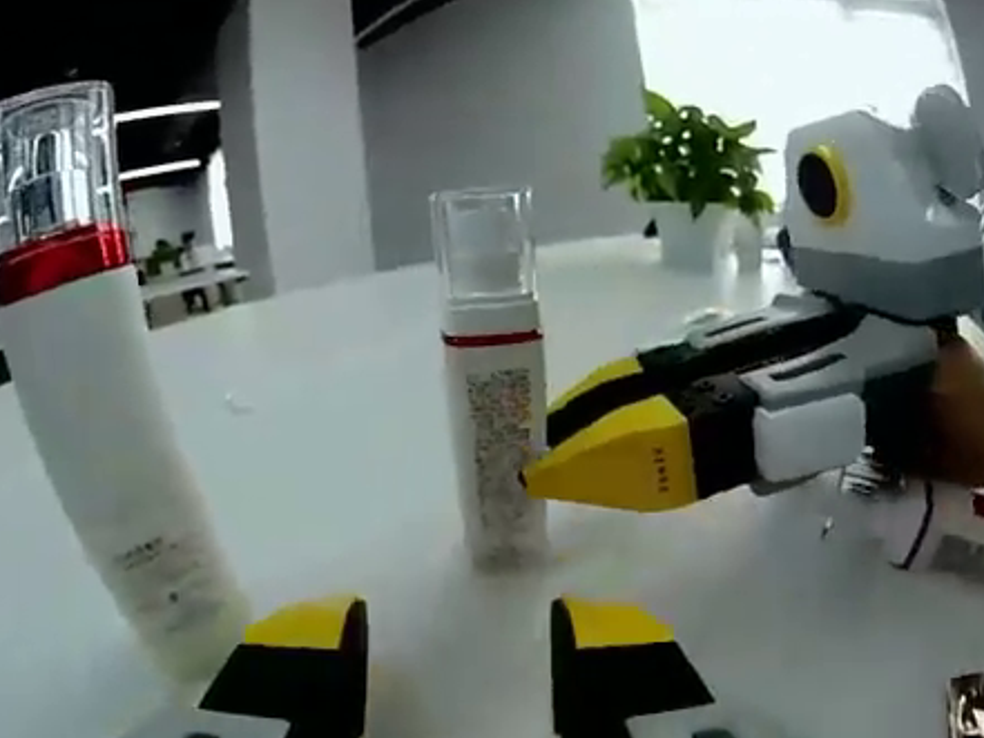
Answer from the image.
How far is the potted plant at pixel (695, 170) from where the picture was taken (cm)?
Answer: Approximately 74.8 centimetres
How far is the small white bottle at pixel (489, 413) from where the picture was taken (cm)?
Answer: Approximately 13.5 centimetres
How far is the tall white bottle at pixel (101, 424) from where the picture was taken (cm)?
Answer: Approximately 8.6 centimetres
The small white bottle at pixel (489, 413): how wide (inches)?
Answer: Approximately 1.1 inches
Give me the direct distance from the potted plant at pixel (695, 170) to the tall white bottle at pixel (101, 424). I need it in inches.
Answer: Approximately 37.7 inches
